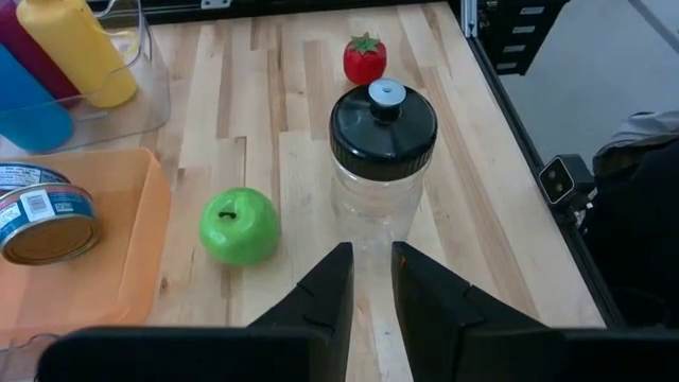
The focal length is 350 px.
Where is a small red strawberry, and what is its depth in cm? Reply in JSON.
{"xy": [364, 61], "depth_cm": 47.4}
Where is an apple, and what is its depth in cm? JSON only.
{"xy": [239, 225], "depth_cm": 32.5}
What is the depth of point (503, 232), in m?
0.392
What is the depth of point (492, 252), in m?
0.379
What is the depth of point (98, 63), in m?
0.443
